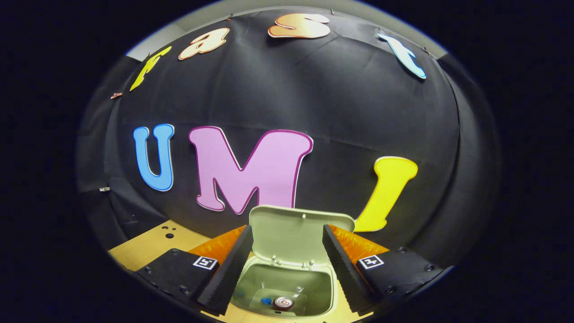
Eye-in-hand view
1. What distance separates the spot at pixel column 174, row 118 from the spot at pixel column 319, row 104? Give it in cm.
43.1 cm
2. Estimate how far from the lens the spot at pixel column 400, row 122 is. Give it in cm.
26.6 cm
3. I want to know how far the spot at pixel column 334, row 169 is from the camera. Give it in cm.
32.7 cm
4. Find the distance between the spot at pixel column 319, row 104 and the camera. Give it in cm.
28.8 cm
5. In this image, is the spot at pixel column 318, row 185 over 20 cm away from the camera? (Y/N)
Y
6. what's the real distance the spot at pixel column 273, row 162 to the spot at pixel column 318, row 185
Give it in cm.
12.6 cm
